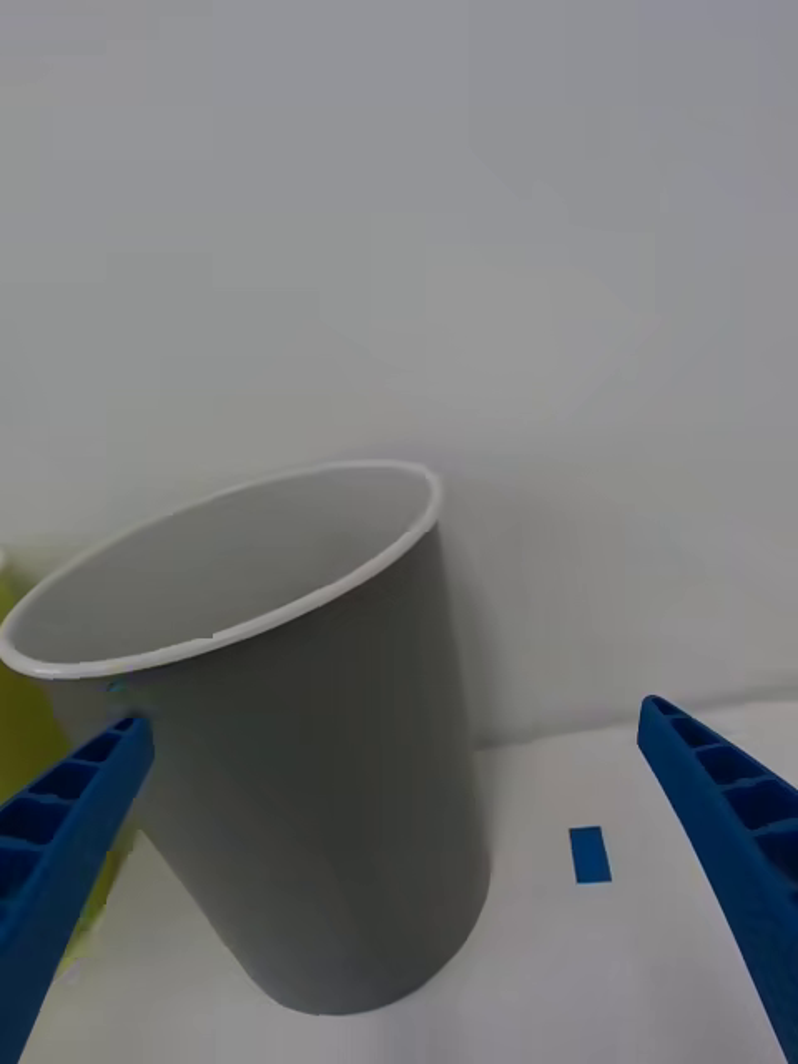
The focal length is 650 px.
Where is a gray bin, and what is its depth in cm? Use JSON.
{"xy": [316, 765], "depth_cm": 25.2}
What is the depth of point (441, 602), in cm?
29.3
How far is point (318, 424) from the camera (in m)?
0.386
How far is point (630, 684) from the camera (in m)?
0.452
